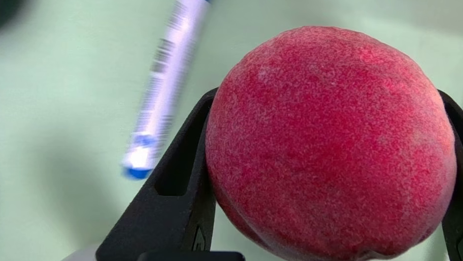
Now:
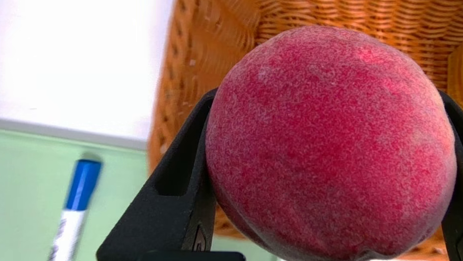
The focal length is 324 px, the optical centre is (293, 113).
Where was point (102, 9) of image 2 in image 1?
out of view
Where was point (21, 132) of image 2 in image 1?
out of view
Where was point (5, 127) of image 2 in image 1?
out of view
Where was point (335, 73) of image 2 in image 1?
moved
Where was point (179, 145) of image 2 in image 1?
on the gripper
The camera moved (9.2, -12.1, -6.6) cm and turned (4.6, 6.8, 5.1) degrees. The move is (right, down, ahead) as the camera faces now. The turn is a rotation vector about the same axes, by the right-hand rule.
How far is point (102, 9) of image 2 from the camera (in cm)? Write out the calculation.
Match in image 1: out of view, so can't triangulate
Estimated depth ≈ 28.8 cm
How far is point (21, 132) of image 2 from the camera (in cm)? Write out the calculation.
Match in image 1: out of view, so can't triangulate
Estimated depth ≈ 26.8 cm
